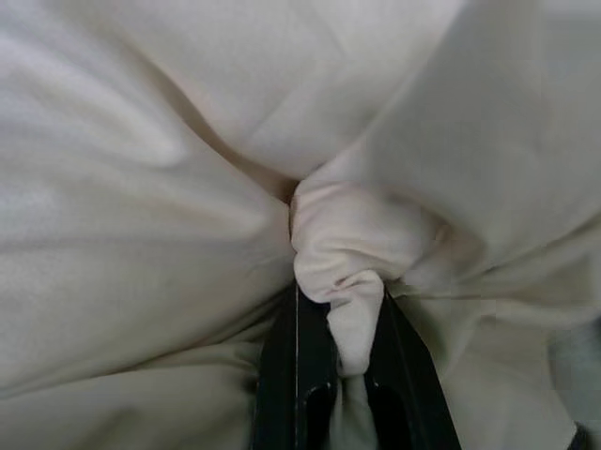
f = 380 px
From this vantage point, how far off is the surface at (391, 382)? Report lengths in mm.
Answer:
Close to 66 mm.
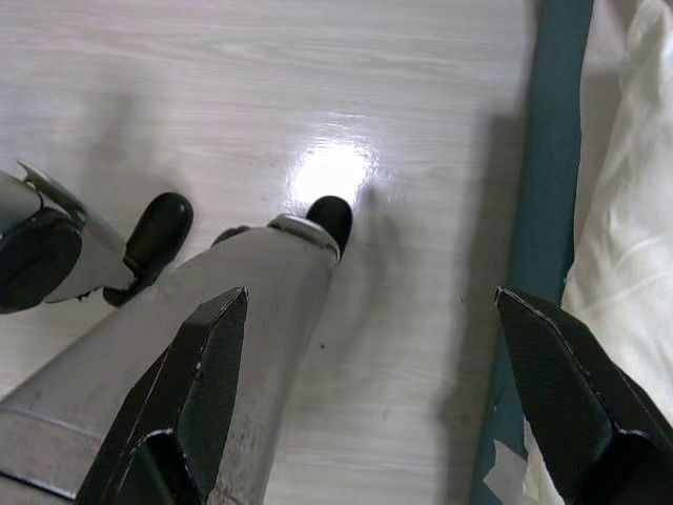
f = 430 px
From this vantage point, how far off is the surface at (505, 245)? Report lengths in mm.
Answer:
Close to 627 mm.
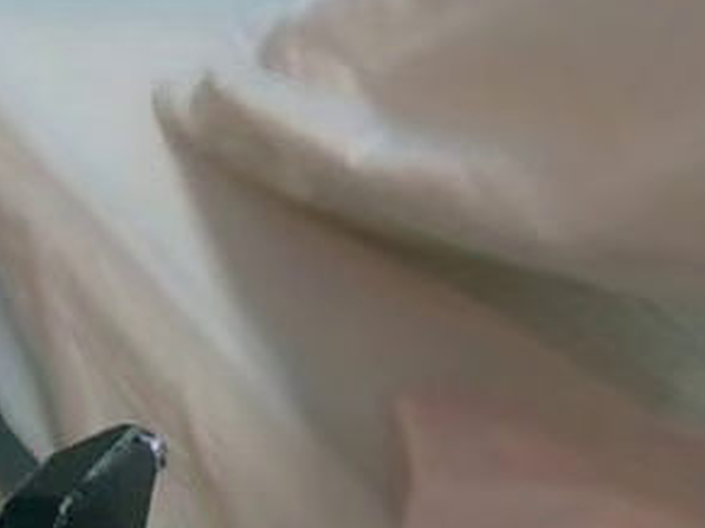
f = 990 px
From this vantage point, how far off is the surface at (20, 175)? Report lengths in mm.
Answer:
Close to 515 mm.
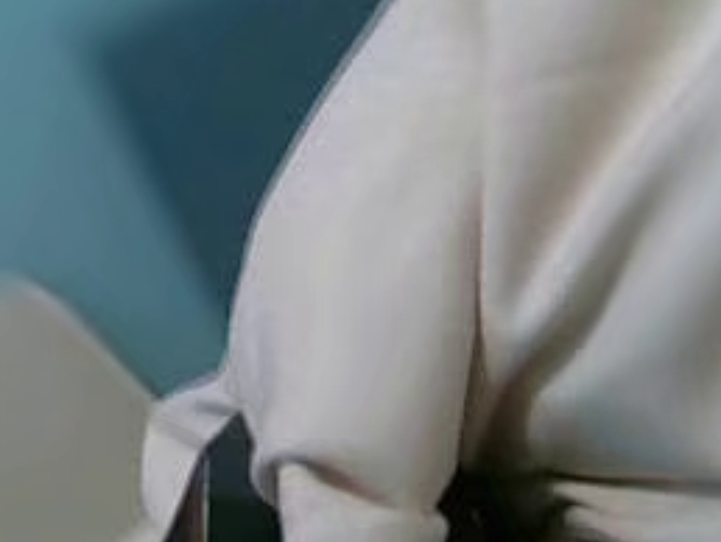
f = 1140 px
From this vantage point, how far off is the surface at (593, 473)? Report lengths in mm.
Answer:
Close to 88 mm.
